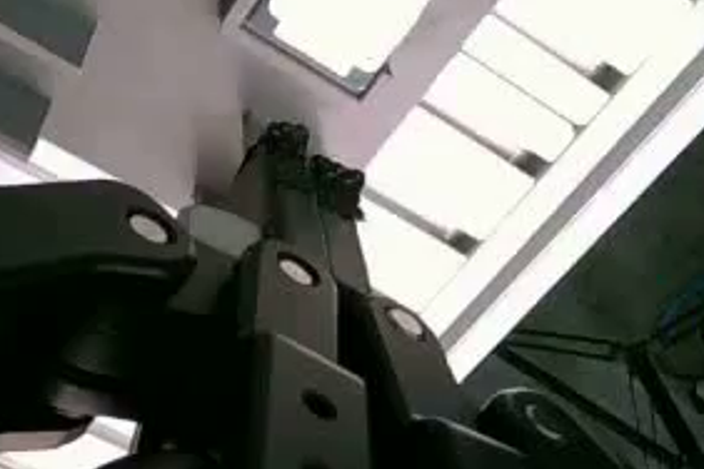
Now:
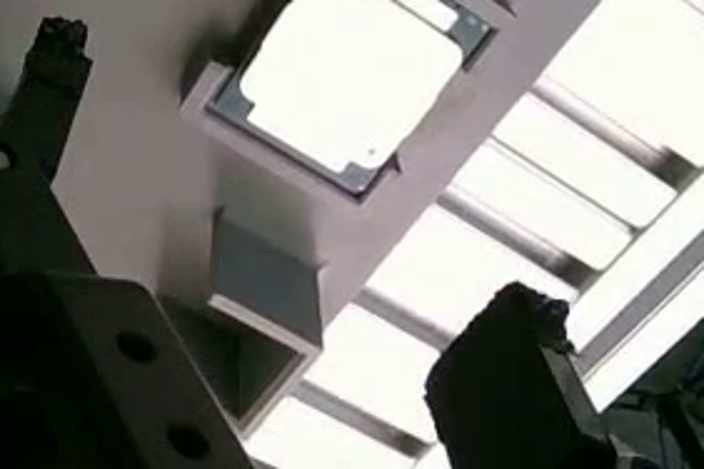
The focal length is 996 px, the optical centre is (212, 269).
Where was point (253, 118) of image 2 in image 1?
[277, 32]
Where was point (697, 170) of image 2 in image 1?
[625, 78]
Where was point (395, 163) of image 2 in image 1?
[388, 68]
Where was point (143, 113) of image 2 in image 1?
[190, 32]
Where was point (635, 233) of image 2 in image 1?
[577, 130]
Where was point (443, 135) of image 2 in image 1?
[424, 47]
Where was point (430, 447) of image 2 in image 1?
hidden
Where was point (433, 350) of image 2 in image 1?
[418, 231]
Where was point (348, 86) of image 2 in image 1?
[351, 5]
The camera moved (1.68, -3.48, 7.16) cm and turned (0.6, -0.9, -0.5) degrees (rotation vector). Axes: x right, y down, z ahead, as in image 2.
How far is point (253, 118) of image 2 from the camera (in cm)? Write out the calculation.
Same point in image 1: (277, 32)
Lens distortion: small
Corrected for the turn = (277, 32) rotated by (-0.6, 0.9, 0.5) degrees = (295, 43)
Disparity in y = 43 - 118 = -75 px
Pixels from centre = 43 - 269 = -226 px
Depth = (focal length * move down - pixels from centre * move ahead) / disparity = (996 * (-3.48) - (-226) * 7.16) / (-75) = (-3466.08 - (-1618.16)) / (-75) = -1847.92 / (-75) = 24.6 cm
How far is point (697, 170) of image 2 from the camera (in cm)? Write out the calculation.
Same point in image 1: (625, 78)
Lens distortion: small
Corrected for the turn = (625, 78) rotated by (-0.6, 0.9, 0.5) degrees = (644, 91)
Disparity in y = 91 - 170 = -79 px
Pixels from centre = 91 - 269 = -178 px
Depth = (focal length * move down - pixels from centre * move ahead) / disparity = (996 * (-3.48) - (-178) * 7.16) / (-79) = (-3466.08 - (-1274.48)) / (-79) = -2191.6 / (-79) = 27.7 cm
